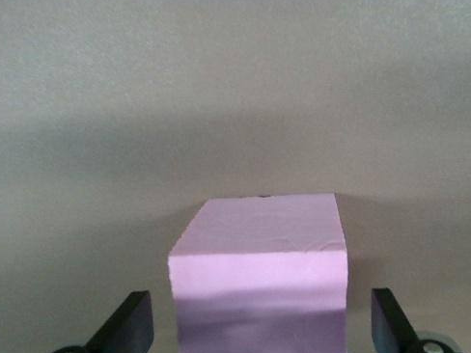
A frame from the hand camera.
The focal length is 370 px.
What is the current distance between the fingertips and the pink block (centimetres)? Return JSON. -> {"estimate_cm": 5.3}
